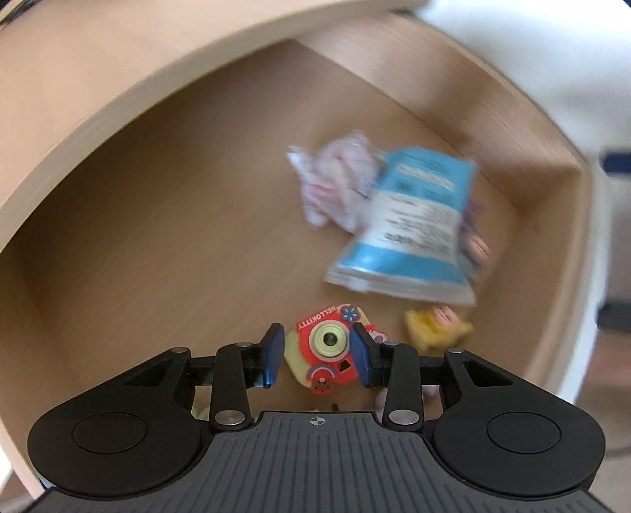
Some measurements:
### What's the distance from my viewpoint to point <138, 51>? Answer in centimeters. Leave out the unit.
8.7

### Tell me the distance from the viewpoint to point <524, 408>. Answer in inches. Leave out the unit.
2.0

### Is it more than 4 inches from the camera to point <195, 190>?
Yes

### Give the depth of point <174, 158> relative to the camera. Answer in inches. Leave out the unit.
8.1

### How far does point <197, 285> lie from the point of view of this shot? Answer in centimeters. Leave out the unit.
18.0

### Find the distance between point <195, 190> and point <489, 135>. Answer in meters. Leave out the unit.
0.262

